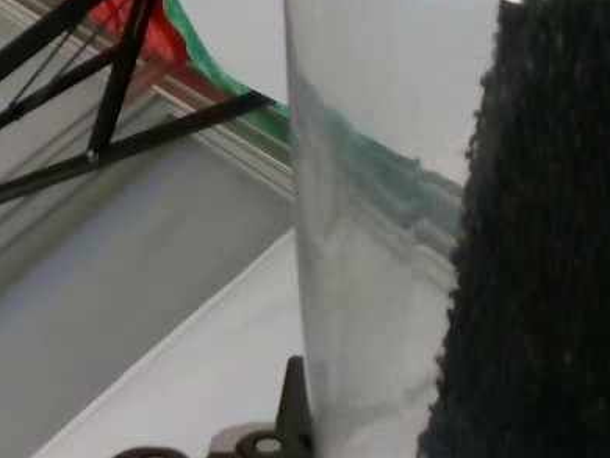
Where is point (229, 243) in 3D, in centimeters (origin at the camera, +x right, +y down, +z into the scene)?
(-7.7, 1.4, 95.9)

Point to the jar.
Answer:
[399, 205]

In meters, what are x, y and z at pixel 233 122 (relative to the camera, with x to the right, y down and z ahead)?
(-0.073, -0.109, 0.966)

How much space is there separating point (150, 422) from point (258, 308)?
0.143 meters

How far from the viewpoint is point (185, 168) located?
106.8 cm

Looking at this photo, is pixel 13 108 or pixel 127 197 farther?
pixel 127 197

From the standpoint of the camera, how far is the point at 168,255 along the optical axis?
0.978 meters

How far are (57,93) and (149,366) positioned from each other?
0.321 meters

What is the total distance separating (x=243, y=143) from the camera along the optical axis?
0.949m

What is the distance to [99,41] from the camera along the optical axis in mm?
1166

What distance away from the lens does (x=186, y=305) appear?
0.921 m

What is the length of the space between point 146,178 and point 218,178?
0.100 meters

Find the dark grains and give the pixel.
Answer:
(571,252)

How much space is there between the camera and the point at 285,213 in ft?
3.130

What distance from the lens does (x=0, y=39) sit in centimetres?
153.8

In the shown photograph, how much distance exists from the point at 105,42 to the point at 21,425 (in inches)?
19.21

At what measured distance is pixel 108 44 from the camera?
1145 millimetres

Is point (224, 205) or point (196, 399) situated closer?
point (196, 399)

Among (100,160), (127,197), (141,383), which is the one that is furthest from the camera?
(127,197)
